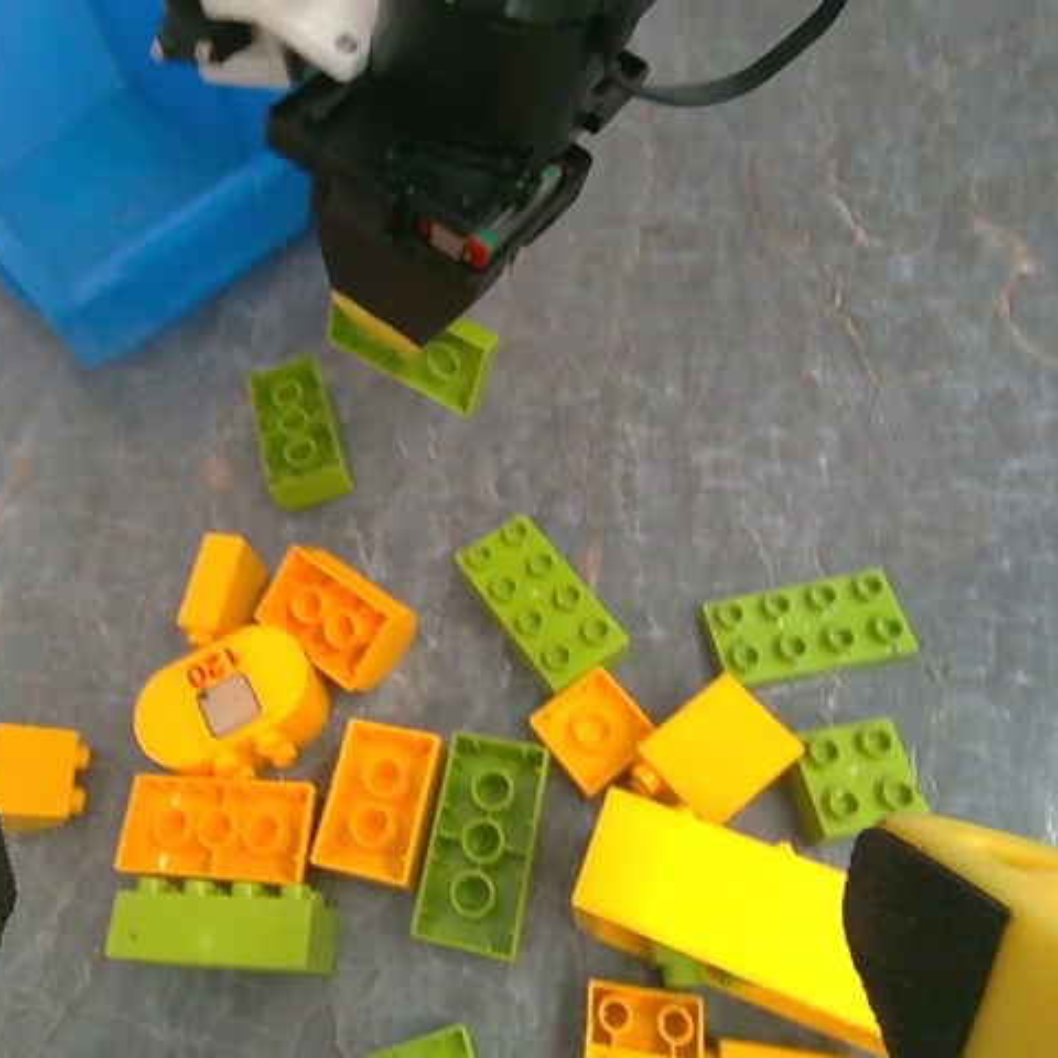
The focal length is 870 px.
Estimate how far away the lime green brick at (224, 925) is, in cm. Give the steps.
True size ~ 6.9 cm
Endpoints: (112, 920), (336, 931)
Apparent size = sqrt((336 - 112)**2 + (931 - 920)**2) = 224 px
Distance from the camera = focal length * true size / apparent size = 870 * 6.9 / 224 = 26.8 cm
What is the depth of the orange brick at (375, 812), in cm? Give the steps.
True size ~ 4.7 cm
Endpoints: (362, 875), (394, 728)
Apparent size = sqrt((394 - 362)**2 + (875 - 728)**2) = 150 px
Distance from the camera = focal length * true size / apparent size = 870 * 4.7 / 150 = 27.3 cm
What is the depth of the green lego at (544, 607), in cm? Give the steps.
True size ~ 6.2 cm
Endpoints: (488, 537), (591, 666)
Apparent size = sqrt((591 - 488)**2 + (666 - 537)**2) = 165 px
Distance from the camera = focal length * true size / apparent size = 870 * 6.2 / 165 = 32.7 cm
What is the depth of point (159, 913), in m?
0.264
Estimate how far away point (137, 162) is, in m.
0.508
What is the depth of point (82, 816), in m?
0.317
